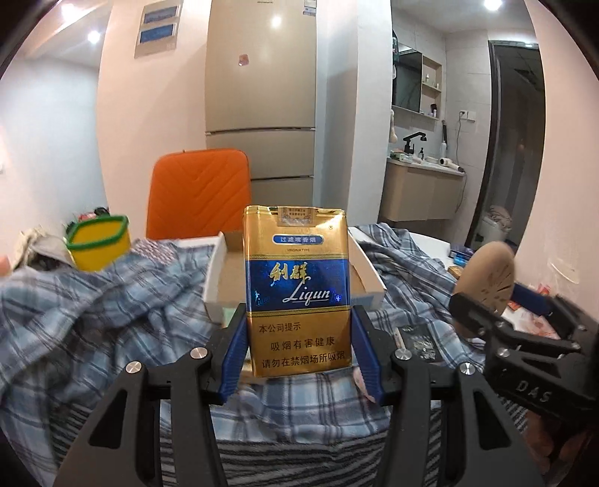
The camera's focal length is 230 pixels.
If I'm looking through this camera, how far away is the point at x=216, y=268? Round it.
0.34 m

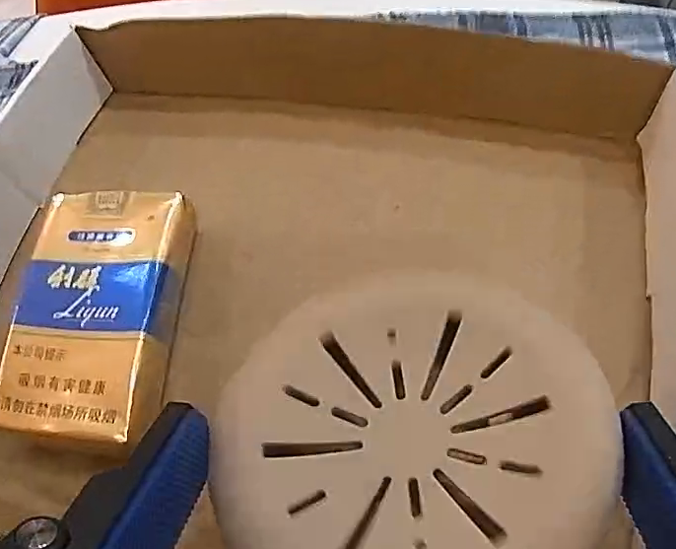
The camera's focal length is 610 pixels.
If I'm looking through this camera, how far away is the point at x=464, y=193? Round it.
0.20 m

